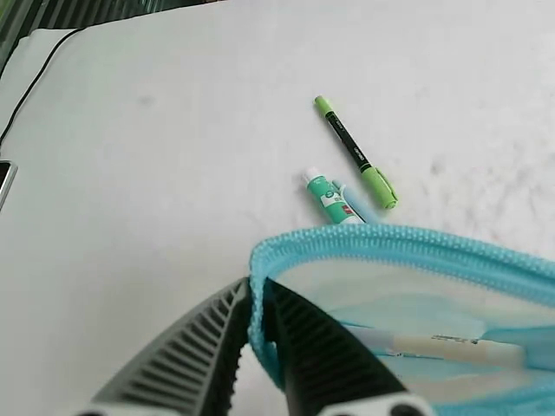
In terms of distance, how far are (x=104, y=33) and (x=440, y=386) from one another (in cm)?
36.6

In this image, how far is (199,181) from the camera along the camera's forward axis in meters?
0.309

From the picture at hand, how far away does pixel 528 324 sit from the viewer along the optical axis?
0.198 metres

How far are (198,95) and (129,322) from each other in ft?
0.609

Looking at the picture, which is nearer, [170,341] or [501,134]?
[170,341]

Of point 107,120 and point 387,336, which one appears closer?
point 387,336

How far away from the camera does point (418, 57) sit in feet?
0.982

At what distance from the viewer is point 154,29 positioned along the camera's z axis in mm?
342

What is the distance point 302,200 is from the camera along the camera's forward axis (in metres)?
0.293

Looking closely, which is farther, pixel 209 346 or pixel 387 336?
pixel 387 336

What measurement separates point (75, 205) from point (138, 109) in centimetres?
9.4

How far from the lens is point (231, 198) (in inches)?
11.90

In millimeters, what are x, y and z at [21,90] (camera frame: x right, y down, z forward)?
(-223, -101, 354)

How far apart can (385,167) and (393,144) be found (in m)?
0.019

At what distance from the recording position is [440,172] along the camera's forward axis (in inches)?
11.04

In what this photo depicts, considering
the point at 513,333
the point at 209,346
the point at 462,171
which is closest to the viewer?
the point at 209,346

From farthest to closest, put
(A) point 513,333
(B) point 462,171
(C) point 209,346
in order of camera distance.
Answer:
(B) point 462,171 → (A) point 513,333 → (C) point 209,346

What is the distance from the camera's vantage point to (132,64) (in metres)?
0.339

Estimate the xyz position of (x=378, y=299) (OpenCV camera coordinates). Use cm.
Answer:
(6.1, 5.4, 22.3)

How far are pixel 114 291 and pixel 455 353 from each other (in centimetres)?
23.8

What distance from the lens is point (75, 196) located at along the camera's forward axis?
325mm

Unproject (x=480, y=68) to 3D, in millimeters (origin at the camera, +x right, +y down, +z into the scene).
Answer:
(154, -99, 290)

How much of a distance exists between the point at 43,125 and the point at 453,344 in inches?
13.76
